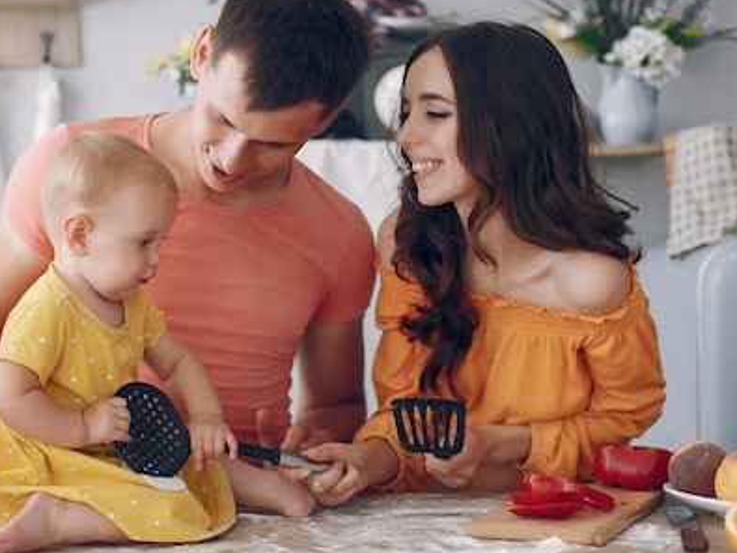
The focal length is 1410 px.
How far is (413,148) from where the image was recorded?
6.48 feet

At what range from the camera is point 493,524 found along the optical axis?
1.45 meters

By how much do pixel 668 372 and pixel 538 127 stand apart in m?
1.38

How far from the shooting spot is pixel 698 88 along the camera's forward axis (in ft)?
12.4

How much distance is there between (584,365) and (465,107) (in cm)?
39

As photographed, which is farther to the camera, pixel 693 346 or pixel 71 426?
pixel 693 346

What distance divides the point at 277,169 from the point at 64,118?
5.82 feet

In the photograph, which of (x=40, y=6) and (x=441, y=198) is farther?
(x=40, y=6)

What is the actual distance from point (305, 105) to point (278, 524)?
21.0 inches

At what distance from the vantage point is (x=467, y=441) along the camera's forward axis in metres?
1.74

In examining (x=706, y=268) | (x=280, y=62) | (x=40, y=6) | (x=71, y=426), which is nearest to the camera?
(x=71, y=426)

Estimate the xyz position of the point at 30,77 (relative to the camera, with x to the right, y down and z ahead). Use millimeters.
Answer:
(-882, -519, 3638)

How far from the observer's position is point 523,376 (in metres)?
1.95

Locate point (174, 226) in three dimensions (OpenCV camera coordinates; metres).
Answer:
(-0.27, -0.07, 1.97)

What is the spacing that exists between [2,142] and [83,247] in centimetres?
226

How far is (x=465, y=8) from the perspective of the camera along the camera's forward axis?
370cm

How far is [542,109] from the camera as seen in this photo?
1998 mm

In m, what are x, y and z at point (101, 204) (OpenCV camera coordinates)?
(-0.28, -0.08, 1.49)

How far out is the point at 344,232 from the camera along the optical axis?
208cm

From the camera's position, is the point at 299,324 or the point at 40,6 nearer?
the point at 299,324

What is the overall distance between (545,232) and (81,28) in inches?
80.3

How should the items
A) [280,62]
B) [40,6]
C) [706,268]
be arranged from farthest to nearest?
[40,6] → [706,268] → [280,62]

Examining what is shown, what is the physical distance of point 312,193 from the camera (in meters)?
2.08
